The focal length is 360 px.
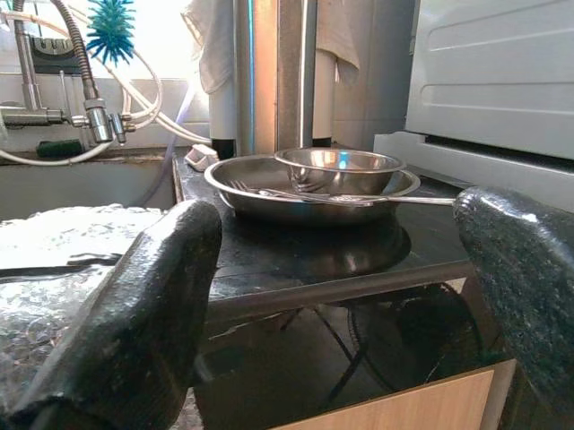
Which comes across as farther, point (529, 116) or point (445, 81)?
point (445, 81)

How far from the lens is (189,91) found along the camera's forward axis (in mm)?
612

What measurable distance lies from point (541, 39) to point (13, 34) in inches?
27.45

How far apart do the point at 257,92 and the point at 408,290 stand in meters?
0.312

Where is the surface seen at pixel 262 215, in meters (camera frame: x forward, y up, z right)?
(0.278, -0.004, -0.018)

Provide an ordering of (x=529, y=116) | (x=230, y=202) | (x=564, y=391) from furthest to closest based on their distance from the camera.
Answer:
(x=529, y=116), (x=230, y=202), (x=564, y=391)

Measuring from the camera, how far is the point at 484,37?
1.479 feet

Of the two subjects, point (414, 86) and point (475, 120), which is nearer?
point (475, 120)

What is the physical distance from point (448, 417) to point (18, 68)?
2.443 ft

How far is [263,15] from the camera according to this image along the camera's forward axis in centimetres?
41.8

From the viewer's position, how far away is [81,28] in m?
0.441

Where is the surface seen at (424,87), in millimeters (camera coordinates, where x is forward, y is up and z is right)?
(549, 191, 214)

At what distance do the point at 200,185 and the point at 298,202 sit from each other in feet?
0.588

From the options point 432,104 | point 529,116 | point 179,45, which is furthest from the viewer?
point 179,45

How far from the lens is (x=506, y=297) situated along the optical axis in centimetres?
7.8

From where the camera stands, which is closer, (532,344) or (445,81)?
(532,344)

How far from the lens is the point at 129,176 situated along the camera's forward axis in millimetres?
592

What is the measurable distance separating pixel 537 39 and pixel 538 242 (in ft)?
1.455

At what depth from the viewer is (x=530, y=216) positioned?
7.4 cm

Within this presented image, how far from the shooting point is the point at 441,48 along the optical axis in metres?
0.514

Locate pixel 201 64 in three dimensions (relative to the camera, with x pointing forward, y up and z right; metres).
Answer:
(0.503, 0.206, -0.119)

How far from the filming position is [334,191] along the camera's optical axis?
300 millimetres

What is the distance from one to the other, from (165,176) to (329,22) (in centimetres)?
35.4
